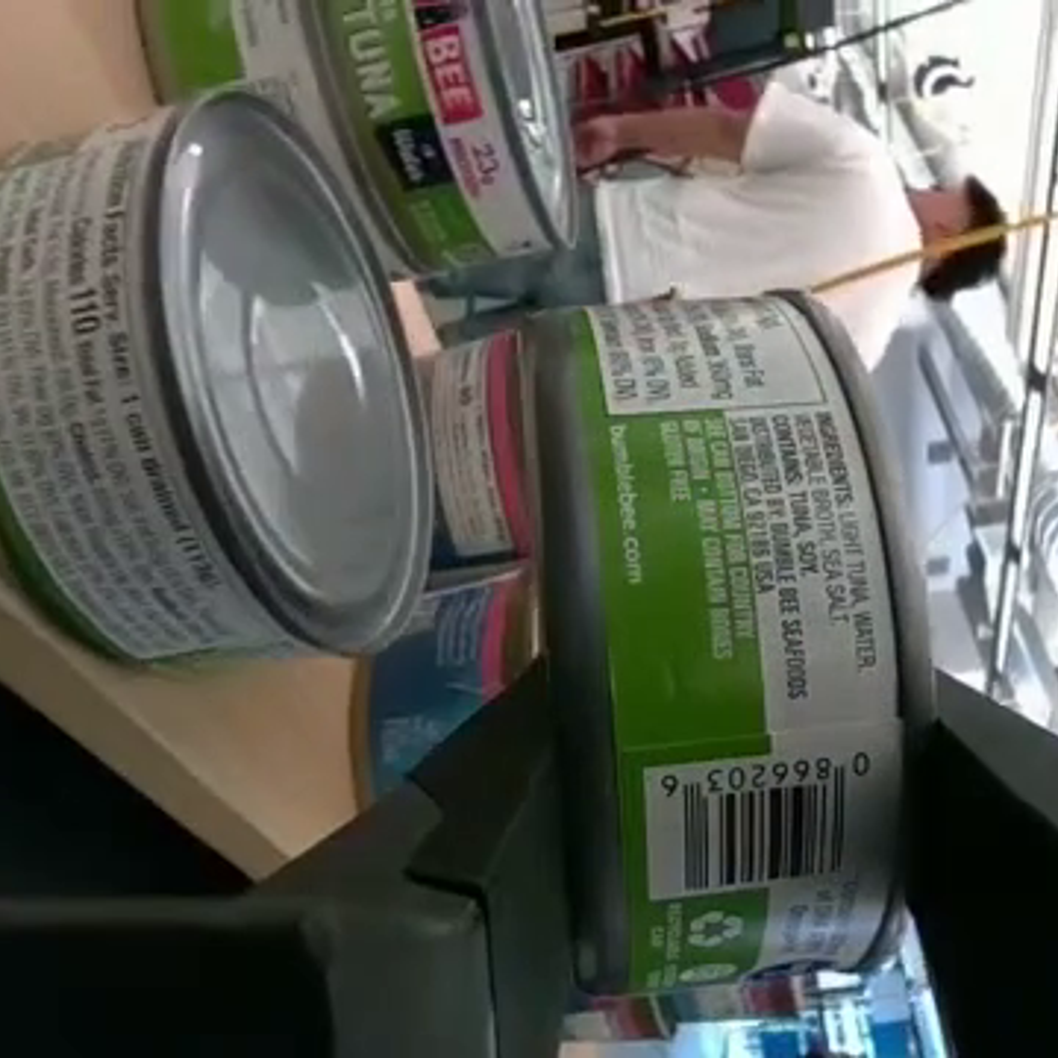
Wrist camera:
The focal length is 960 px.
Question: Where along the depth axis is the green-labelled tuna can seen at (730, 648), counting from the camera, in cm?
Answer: 8 centimetres.

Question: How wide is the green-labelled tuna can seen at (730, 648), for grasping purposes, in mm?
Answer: Around 33 millimetres, I'd say.

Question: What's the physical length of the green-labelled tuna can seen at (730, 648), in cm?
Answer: I make the green-labelled tuna can seen at (730, 648) about 7 centimetres.

